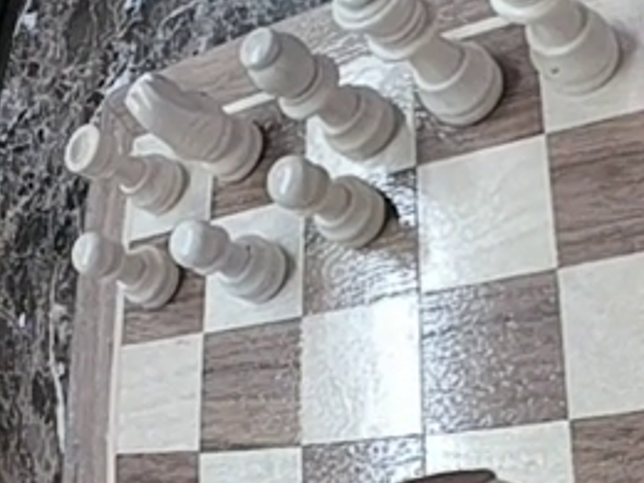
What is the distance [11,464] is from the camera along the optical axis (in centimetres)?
28.4

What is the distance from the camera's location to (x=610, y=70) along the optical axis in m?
0.164

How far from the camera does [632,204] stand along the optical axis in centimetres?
15.5

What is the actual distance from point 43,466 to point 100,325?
0.072 meters

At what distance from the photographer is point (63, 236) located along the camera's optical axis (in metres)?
0.299

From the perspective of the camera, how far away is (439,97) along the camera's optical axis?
17.5 centimetres

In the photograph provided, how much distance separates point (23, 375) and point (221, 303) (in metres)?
0.122

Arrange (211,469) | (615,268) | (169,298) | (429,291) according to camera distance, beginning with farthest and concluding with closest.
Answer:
(169,298) → (211,469) → (429,291) → (615,268)

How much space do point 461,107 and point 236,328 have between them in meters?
0.075

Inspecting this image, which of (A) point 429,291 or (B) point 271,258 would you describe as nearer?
(A) point 429,291

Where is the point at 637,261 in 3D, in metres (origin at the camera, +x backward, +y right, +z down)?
(-0.151, 0.059, 0.004)

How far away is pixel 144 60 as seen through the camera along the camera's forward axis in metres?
0.302

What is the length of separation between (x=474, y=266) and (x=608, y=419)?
43 millimetres

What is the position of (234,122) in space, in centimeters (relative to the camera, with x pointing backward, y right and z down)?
(-20.9, -2.2, -2.9)

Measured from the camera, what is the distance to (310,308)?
0.193 m

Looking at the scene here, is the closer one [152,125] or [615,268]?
[615,268]

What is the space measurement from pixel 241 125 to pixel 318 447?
0.082 m

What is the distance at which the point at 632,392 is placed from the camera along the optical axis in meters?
0.144

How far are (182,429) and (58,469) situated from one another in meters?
0.088

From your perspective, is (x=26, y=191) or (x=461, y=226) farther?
(x=26, y=191)

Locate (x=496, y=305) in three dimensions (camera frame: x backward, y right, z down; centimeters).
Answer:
(-16.6, 3.5, 1.3)

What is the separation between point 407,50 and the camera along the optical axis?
0.521 ft

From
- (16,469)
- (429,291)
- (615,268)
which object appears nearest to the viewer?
(615,268)
